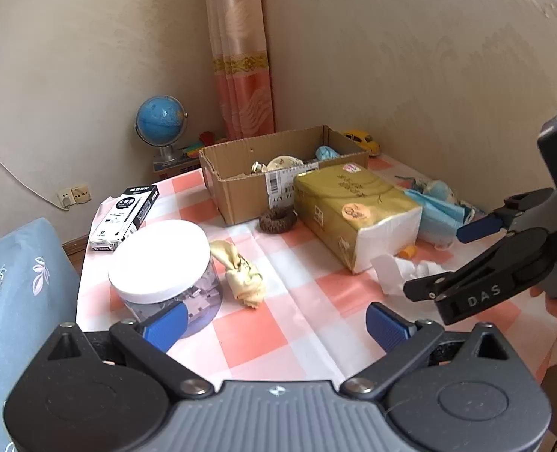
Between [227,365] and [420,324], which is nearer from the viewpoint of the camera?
[420,324]

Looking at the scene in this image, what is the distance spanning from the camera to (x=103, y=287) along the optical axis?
0.970 ft

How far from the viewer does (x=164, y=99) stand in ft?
3.217

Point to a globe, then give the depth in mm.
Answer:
(162, 121), 980 mm

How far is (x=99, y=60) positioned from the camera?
2.835 ft

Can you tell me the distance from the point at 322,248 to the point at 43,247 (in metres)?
0.782

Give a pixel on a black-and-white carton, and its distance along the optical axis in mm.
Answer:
[126,215], 390 mm

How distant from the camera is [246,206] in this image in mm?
360

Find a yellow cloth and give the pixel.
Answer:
(243, 275)

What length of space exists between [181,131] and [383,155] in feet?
2.801

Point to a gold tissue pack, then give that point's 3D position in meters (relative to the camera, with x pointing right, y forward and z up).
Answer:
[355, 215], at (0.076, 0.269, 0.011)

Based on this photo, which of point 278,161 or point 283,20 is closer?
point 278,161

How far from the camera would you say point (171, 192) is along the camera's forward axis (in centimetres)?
47.2

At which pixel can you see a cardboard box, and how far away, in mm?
[239,196], 348 mm

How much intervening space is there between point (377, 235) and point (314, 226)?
0.090 meters

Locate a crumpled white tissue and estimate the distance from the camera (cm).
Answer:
[400,271], 24.4 cm

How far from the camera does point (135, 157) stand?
1.173 metres

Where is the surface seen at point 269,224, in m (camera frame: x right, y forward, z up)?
(-0.011, 0.349, 0.002)

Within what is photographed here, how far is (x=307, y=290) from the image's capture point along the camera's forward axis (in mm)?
275

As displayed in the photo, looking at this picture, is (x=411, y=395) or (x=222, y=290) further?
(x=222, y=290)

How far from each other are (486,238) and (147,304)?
41.2cm

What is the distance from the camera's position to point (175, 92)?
1.117 metres

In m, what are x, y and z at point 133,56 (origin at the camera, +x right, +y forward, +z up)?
(-0.626, 0.936, 0.748)
